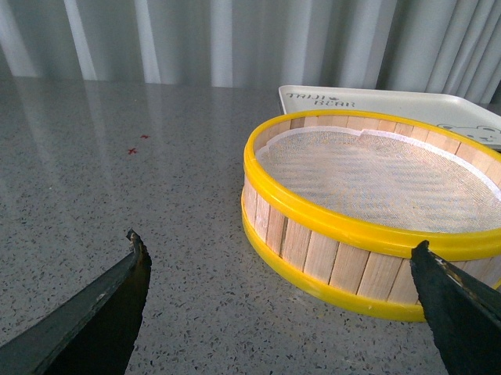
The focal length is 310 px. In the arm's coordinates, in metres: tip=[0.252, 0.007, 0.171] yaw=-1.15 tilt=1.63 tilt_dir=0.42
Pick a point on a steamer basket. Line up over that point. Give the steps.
Steamer basket: pixel (348, 261)
Going straight down, the gripper lands: below the picture
Error right in the picture ~ 0.052 m
Error up in the picture ~ 0.068 m
Picture right, in the arm's axes = (cos(yaw), sin(yaw)) = (cos(-1.15), sin(-1.15)) = (0.408, -0.913)
Picture up, in the arm's axes = (-sin(yaw), cos(yaw)) = (0.913, 0.408)
Move = error right * picture right + error up * picture up = 0.052 * (0.408, -0.913) + 0.068 * (0.913, 0.408) = (0.083, -0.020) m
New position = tip + move = (0.252, 0.007) + (0.083, -0.020) = (0.335, -0.013) m
Distance to move = sqrt(0.083**2 + (-0.020)**2) = 0.085 m
Lined up to begin with (within 0.02 m)? 0.085 >= 0.02, so no
